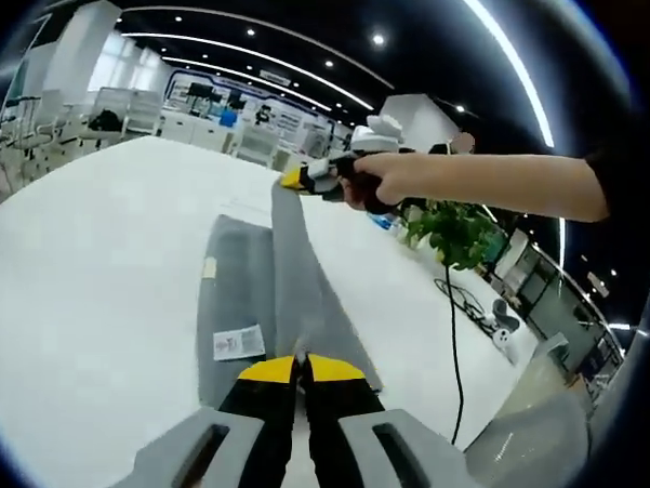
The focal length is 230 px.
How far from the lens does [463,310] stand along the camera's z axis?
620 millimetres

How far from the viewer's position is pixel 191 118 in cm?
202.2

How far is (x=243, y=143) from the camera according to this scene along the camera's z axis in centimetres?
240.9

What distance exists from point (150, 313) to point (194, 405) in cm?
10.0

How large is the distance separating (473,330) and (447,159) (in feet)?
1.762

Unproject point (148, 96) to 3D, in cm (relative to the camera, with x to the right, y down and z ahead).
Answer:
(-193.5, -170.0, 158.9)

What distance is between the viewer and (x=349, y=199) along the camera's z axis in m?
0.300

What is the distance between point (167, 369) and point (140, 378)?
27 mm

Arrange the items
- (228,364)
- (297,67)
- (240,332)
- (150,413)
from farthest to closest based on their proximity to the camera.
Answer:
(297,67) → (240,332) → (228,364) → (150,413)

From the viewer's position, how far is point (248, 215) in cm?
46.6

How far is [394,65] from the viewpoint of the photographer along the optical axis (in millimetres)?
2677

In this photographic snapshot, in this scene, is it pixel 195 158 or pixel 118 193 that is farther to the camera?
pixel 195 158

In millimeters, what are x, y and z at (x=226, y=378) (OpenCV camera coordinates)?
(-82, 113, 156)

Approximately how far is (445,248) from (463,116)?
3.594 metres

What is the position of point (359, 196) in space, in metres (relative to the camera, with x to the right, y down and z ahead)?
(0.046, -0.063, 0.297)

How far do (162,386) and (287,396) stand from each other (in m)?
0.132

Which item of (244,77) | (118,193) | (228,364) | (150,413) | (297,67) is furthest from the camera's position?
(244,77)

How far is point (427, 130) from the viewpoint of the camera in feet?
10.120

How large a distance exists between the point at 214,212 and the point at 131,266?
229 mm

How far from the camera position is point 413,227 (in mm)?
846

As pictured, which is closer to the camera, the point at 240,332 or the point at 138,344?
the point at 138,344

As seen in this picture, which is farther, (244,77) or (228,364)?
(244,77)

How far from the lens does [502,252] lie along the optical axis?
1.523m
